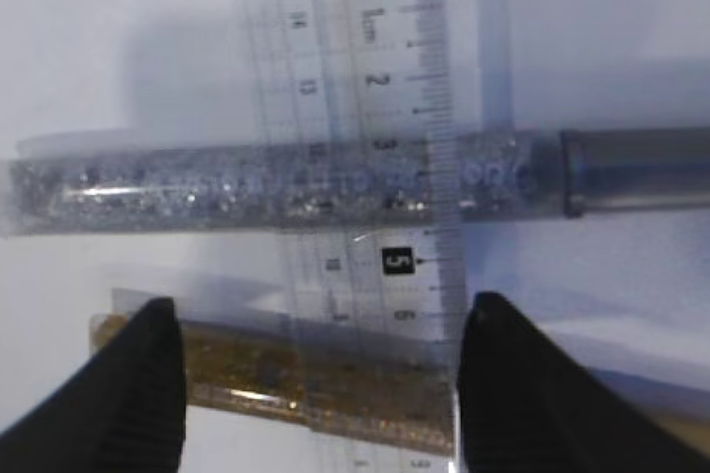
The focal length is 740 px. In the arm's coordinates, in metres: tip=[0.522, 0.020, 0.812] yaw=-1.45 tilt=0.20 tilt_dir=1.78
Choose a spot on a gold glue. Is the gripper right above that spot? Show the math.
Gold glue: pixel (307, 378)
Going straight down, the gripper lands at: (331, 268)
Error right in the image ≈ -0.004 m
Error up in the image ≈ -0.023 m
Image right, in the arm's axes = (cos(yaw), sin(yaw)) = (cos(-1.45), sin(-1.45)) = (0.121, -0.993)
Image up, in the arm's axes = (-sin(yaw), cos(yaw)) = (0.993, 0.121)
Move = error right × image right + error up × image up = -0.004 × (0.121, -0.993) + (-0.023) × (0.993, 0.121) = (-0.023, 0.001) m
New position = tip + move = (0.522, 0.020) + (-0.023, 0.001) = (0.499, 0.021) m
Length of the move = √((-0.023)² + 0.001²) = 0.023 m
Lined up (within 0.02 m)? 0.023 ≥ 0.02, so no
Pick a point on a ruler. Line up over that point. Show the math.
Ruler: pixel (405, 204)
Going straight down, the gripper lands at: (331, 268)
Error right in the image ≈ 0.013 m
Error up in the image ≈ 0.016 m
Image right, in the arm's axes = (cos(yaw), sin(yaw)) = (cos(-1.45), sin(-1.45)) = (0.121, -0.993)
Image up, in the arm's axes = (-sin(yaw), cos(yaw)) = (0.993, 0.121)
Move = error right × image right + error up × image up = 0.013 × (0.121, -0.993) + 0.016 × (0.993, 0.121) = (0.017, -0.011) m
New position = tip + move = (0.522, 0.020) + (0.017, -0.011) = (0.539, 0.009) m
Length of the move = √(0.017² + (-0.011)²) = 0.02025 m
Lined up before the move (within 0.02 m)? 0.02025 ≥ 0.02, so no
